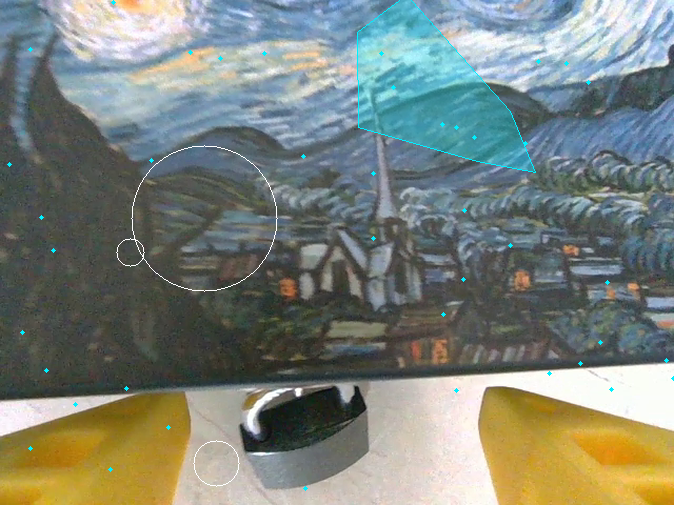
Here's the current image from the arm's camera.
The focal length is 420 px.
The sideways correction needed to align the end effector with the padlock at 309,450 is 0.006 m to the left.
